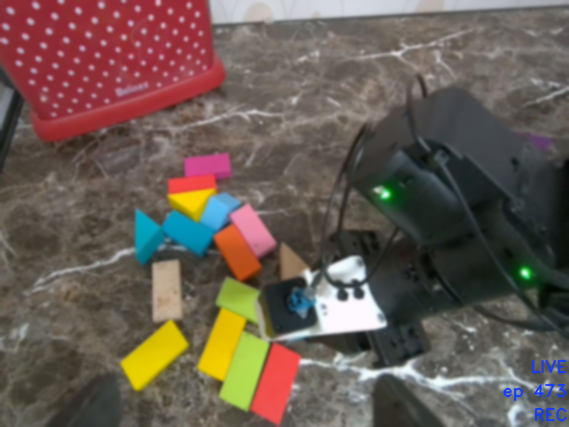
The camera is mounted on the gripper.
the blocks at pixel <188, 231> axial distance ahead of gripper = 10.0 inches
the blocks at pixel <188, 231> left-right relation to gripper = Left
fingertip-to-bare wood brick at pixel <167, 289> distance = 10.0 inches
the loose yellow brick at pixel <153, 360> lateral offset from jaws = Left 3.4 inches
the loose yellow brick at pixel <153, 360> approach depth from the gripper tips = 5.9 inches
